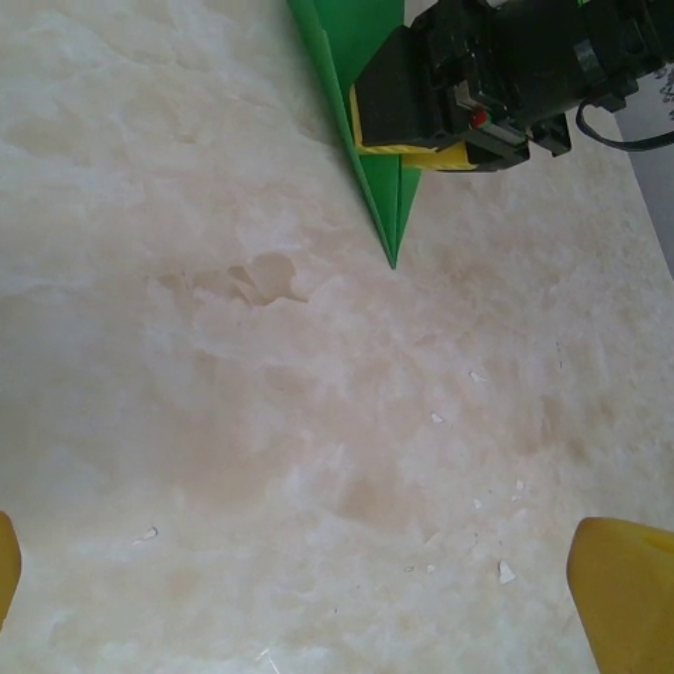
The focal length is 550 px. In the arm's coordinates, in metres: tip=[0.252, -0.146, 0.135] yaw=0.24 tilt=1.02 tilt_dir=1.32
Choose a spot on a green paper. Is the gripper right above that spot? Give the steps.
Green paper: pixel (343, 31)
Going straight down, the gripper lands at: (69, 554)
Offset right in the image ~ 0.111 m
Offset up in the image ~ 0.305 m
Image right, in the arm's axes = (cos(yaw), sin(yaw)) = (cos(0.24), sin(0.24)) = (0.971, 0.238)
Image up, in the arm's axes = (-sin(yaw), cos(yaw)) = (-0.238, 0.971)
Move = offset right * image right + offset up * image up = 0.111 * (0.971, 0.238) + 0.305 * (-0.238, 0.971) = (0.035, 0.323) m
Goal = tip + move = (0.252, -0.146) + (0.035, 0.323) = (0.287, 0.177) m
Length of the move = sqrt(0.035**2 + 0.323**2) = 0.325 m
Lined up (within 0.02 m)? 0.325 >= 0.02, so no
